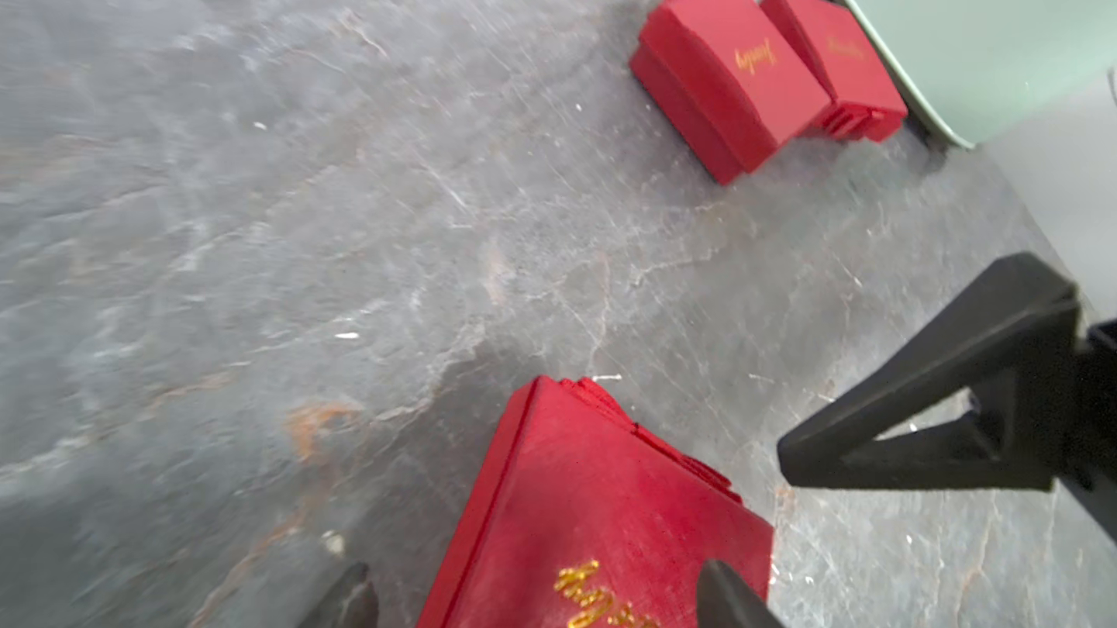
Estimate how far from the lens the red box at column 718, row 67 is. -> It's 245 millimeters away.
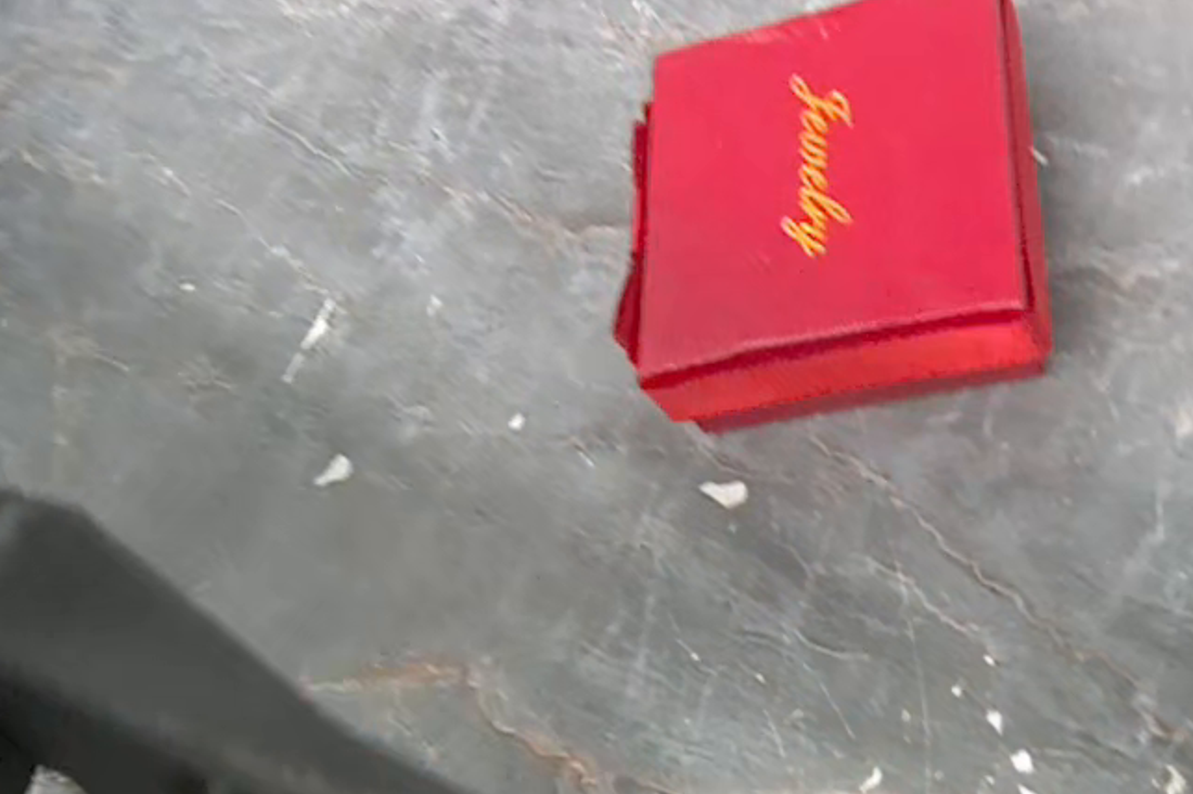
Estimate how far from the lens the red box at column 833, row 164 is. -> It's 269 millimeters away.
